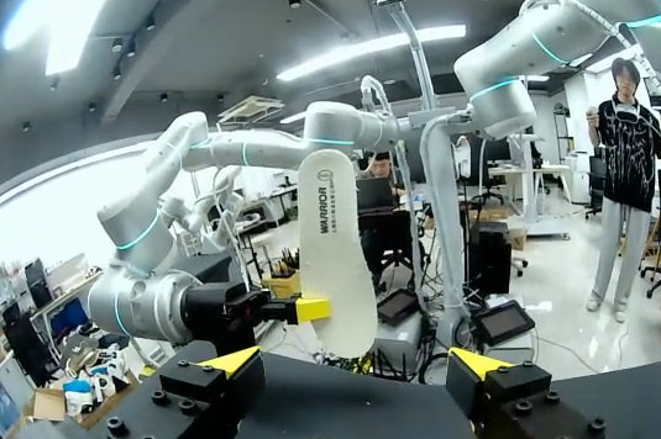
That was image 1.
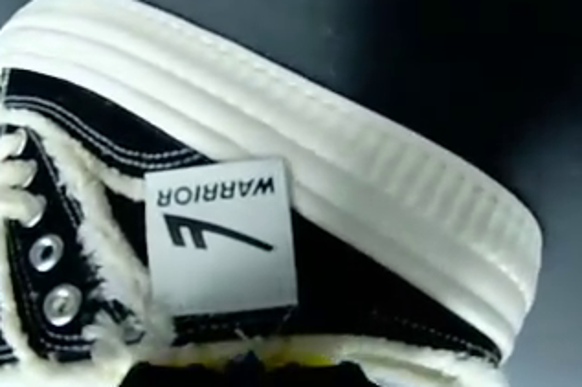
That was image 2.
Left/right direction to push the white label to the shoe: left.
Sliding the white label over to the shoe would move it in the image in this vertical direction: up.
